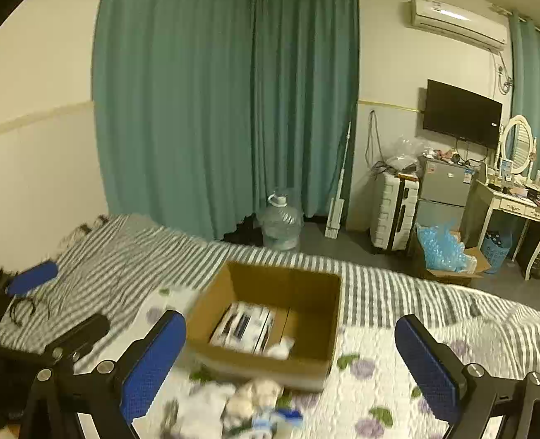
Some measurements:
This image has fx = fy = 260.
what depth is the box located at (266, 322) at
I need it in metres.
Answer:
About 0.414m
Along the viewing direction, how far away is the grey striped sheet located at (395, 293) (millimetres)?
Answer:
About 510mm
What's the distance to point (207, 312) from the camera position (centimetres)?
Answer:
About 40.5cm
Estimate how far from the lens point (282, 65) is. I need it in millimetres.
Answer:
About 1962mm
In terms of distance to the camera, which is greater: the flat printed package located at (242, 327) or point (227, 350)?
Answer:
The flat printed package located at (242, 327)
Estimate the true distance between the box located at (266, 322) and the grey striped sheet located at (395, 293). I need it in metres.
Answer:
About 0.306m
